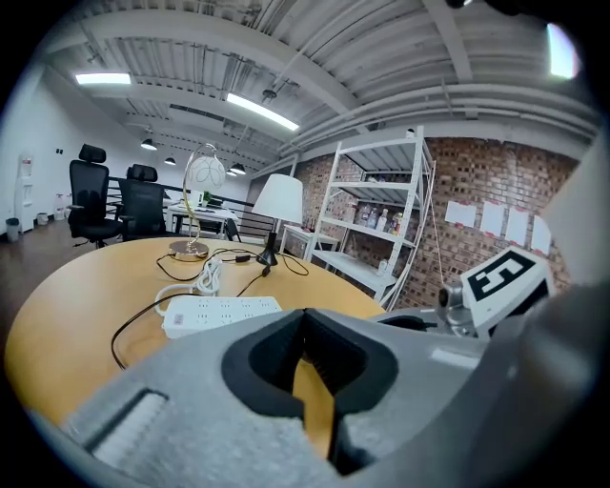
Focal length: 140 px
What's nearer the camera in this picture, the point at [340, 178] or the point at [194, 282]? Reply in plain English. Comparing the point at [340, 178] and the point at [194, 282], the smaller distance from the camera belongs to the point at [194, 282].
How far does the power strip at [221, 312] lie from the point of view of this shot? Reply in plain English. The power strip at [221, 312] is at a depth of 0.23 m.
Give me the depth of the point at [236, 114]. Reply in plain English. The distance between the camera and the point at [236, 114] comes out to 2.22 m.
From where the camera stands, is the point at [404, 258] or the point at [299, 136] closer? Reply in plain English. Of the point at [299, 136] and the point at [404, 258], the one nearer the lens is the point at [404, 258].
Length of the straight line joining the point at [236, 114] and the power strip at [221, 312]? Reply in plain English. The real-world distance between the point at [236, 114] and the power strip at [221, 312] is approximately 3.60 m.
From this vantage point, how far off is the point at [301, 171]? Reply in plain English. The distance between the lens and the point at [301, 171] is 3.41 m.
Kindly provide the distance between the point at [376, 263] and the point at [299, 136]. Reply in plain English. Straight-line distance, the point at [376, 263] to the point at [299, 136]: 2.78 m.
distance from camera to the point at [376, 263]? Reply in plain English. The range from the camera to the point at [376, 263] is 1.70 m.
